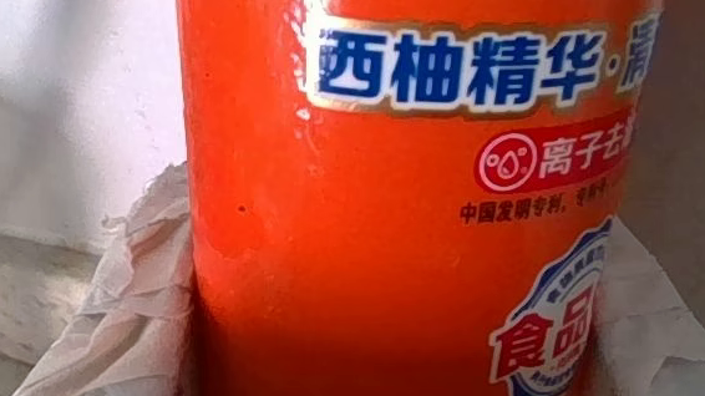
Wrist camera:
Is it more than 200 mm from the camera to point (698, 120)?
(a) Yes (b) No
b
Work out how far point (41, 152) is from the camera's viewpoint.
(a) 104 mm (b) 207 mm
b
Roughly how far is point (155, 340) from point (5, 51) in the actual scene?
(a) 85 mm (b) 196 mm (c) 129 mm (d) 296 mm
c
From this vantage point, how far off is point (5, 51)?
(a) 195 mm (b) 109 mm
a
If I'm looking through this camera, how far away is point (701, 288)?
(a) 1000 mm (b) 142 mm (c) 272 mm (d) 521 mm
b
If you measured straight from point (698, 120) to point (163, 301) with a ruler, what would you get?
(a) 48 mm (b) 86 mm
b
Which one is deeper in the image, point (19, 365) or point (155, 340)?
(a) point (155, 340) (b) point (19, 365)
b
